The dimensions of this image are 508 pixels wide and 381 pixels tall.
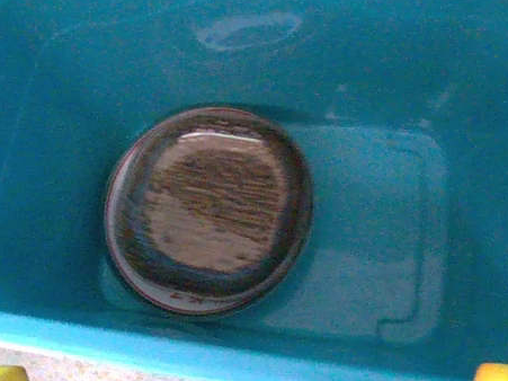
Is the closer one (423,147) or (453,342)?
(453,342)

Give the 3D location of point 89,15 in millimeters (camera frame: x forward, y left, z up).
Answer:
(297, 109, 116)

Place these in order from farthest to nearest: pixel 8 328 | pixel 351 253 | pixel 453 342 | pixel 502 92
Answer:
pixel 351 253, pixel 453 342, pixel 502 92, pixel 8 328

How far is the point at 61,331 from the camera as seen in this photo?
0.188 meters

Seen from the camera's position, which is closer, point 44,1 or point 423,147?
point 44,1

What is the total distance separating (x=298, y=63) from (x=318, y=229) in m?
0.131

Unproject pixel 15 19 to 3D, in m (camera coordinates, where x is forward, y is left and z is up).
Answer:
(0.281, 0.151, 0.107)

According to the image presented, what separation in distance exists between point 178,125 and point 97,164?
0.257 feet

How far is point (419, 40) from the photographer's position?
28.0 cm

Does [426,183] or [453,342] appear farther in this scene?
[426,183]

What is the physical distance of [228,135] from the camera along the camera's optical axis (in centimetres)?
35.8

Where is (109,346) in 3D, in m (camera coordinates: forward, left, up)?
(0.181, 0.061, -0.066)

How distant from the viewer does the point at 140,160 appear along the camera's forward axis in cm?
36.2

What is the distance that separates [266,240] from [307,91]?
4.83 inches

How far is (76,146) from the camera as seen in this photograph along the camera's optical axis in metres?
0.349

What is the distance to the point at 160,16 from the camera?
0.294 m

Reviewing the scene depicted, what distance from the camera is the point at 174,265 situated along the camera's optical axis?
0.334m

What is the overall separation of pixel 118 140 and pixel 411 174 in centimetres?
25.7

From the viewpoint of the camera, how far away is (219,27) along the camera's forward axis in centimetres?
29.8

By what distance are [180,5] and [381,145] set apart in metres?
0.196

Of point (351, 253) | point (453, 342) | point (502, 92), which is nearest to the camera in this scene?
point (502, 92)

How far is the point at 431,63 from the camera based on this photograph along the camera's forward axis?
296mm

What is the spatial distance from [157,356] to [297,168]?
0.650ft
